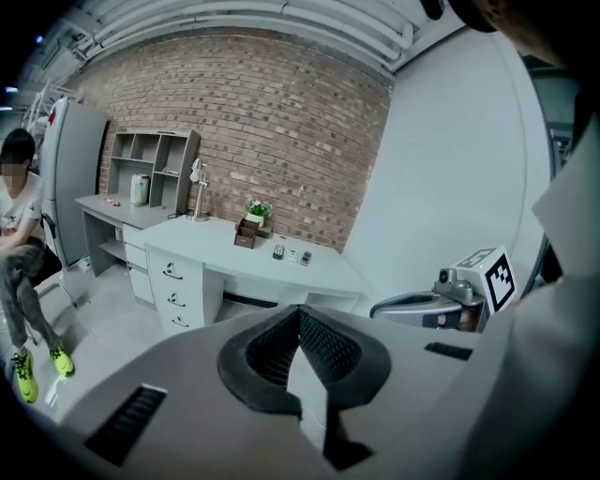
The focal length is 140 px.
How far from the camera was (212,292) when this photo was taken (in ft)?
2.595

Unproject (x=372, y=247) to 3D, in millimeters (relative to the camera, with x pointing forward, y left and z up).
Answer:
(942, -534, -72)

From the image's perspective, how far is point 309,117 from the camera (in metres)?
0.882

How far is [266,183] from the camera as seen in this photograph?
1.000 metres

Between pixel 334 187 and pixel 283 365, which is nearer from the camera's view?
pixel 283 365

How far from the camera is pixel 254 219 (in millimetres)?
927

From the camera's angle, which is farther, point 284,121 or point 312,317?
point 284,121

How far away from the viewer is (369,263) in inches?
36.71

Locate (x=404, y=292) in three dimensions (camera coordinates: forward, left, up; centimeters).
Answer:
(63.7, -57.9, -29.5)

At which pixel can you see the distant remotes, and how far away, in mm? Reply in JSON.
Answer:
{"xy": [292, 255], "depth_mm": 778}

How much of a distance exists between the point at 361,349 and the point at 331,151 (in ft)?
3.968

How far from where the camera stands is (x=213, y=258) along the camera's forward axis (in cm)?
54.7

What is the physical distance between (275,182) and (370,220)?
2.572ft

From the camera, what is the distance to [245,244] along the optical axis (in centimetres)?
71.2

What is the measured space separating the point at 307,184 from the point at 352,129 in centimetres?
60.7

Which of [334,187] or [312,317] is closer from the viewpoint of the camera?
[312,317]

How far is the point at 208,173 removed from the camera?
907mm

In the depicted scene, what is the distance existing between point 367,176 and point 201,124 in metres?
1.401
